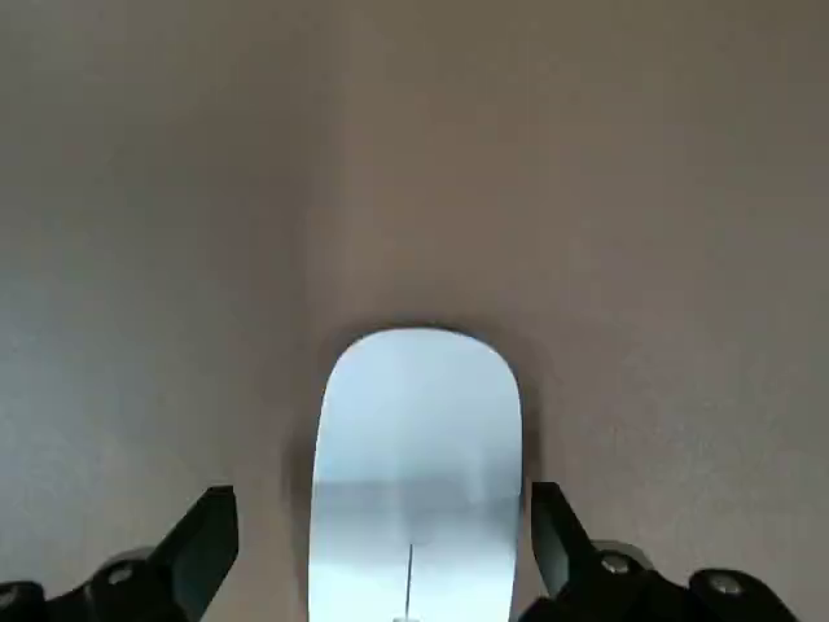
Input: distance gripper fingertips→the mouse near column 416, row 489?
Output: approx. 0.022 m
